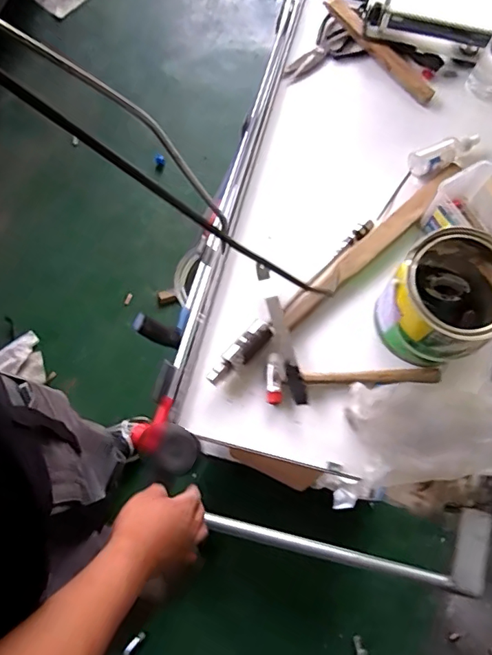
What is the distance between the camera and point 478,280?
77.7 cm

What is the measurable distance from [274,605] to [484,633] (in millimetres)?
531

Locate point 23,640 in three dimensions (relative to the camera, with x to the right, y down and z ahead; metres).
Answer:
(-0.172, 0.244, 0.382)

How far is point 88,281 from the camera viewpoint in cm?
158.0

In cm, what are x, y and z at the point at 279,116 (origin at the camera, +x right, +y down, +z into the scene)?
(6.5, -40.2, 96.6)

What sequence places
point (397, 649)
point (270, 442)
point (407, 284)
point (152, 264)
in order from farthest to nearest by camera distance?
point (152, 264)
point (397, 649)
point (270, 442)
point (407, 284)

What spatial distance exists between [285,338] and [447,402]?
0.253 m

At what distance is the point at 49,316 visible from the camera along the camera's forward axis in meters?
1.531

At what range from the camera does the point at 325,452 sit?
0.726m

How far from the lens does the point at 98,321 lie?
153.1cm

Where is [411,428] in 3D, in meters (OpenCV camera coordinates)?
(0.227, 0.139, 0.674)

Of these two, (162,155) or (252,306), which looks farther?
(162,155)

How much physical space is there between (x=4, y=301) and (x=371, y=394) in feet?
4.128

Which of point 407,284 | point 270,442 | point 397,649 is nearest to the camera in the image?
point 407,284

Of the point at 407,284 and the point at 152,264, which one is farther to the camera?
the point at 152,264

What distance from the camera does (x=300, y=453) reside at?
73.0cm

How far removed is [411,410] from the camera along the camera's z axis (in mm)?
683

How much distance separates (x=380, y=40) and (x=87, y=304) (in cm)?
106.3

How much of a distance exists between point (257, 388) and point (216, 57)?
1.561 metres

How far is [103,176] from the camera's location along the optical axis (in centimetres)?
163.7

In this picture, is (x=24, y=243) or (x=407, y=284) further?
(x=24, y=243)

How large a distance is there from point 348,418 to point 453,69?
69.2 centimetres

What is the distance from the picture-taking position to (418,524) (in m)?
1.364
